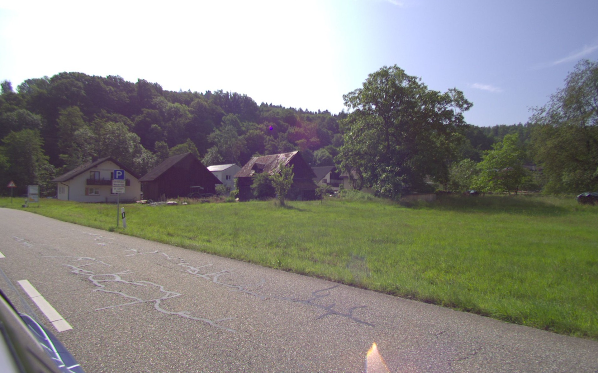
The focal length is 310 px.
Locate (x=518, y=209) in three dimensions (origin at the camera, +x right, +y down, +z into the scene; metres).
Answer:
(19.44, 2.01, 26.92)

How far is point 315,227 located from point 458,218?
1090cm

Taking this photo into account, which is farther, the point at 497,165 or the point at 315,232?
the point at 497,165

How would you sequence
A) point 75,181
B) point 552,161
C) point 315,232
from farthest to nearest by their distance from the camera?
point 75,181
point 552,161
point 315,232

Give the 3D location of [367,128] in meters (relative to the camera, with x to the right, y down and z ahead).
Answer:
(9.13, -6.92, 38.55)

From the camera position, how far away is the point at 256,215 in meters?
24.5

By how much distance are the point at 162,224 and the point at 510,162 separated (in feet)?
127

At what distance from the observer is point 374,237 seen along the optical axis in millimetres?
11494

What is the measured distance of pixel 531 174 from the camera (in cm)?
3822

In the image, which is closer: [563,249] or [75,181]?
[563,249]

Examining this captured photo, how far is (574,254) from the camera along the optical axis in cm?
806

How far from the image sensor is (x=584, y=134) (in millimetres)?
35221

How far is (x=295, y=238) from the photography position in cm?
1236

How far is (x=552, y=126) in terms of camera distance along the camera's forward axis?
35434 millimetres

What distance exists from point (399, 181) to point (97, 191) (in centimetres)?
4914

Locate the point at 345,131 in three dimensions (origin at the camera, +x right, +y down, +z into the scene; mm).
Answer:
(6067, -6209, 36701)

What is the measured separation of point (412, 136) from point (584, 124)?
15.9 meters

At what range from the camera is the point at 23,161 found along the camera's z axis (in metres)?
72.2

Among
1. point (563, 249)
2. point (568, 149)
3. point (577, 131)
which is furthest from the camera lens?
point (568, 149)

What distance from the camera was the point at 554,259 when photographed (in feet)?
24.5

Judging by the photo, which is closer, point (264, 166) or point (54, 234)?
point (54, 234)

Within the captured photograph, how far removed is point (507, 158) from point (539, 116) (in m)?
5.58

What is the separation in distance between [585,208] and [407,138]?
1715cm
